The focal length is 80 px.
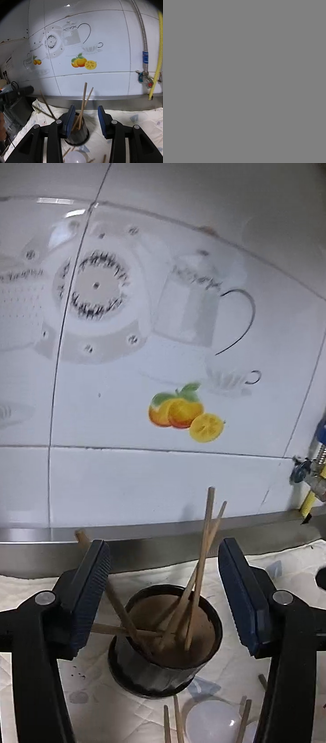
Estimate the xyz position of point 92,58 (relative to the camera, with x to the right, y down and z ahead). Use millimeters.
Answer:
(38, -87, 276)

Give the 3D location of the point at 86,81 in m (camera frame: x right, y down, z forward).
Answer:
(0.023, -0.001, 0.322)

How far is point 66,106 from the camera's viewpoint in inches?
15.02

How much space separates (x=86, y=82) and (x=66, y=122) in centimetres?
25.4

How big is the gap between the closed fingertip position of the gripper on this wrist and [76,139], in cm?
17.2

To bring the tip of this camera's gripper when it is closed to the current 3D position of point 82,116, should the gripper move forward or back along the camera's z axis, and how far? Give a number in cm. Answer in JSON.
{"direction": "forward", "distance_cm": 11.8}

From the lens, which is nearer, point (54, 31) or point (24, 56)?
point (54, 31)

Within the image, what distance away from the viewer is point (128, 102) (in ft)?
0.924

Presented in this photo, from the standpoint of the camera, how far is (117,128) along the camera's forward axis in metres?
0.060

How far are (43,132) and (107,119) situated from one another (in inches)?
2.96

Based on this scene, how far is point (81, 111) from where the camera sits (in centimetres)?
25.0

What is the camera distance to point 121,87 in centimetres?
29.1

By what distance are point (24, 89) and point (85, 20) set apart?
28.7 centimetres

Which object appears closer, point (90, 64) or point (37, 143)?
point (37, 143)

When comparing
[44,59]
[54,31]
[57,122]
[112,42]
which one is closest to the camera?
[57,122]

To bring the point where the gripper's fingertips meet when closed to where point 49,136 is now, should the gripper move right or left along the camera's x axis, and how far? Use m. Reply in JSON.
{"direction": "left", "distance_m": 0.039}

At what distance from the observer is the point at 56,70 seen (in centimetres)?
34.0

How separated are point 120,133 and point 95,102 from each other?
275 mm

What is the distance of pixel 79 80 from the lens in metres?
0.329

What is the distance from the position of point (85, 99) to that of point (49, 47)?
28.4cm

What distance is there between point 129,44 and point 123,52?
4.2cm

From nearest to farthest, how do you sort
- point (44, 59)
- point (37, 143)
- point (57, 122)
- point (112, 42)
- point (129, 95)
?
point (37, 143), point (57, 122), point (112, 42), point (129, 95), point (44, 59)

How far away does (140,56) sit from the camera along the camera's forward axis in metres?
0.216

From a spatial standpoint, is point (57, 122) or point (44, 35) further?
point (44, 35)

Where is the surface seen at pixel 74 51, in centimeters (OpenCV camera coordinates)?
(-2.6, -11.7, 28.0)

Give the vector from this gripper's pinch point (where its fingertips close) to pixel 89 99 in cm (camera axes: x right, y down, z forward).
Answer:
(2.6, 3.2, 20.4)

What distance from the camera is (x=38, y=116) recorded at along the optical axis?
1.339ft
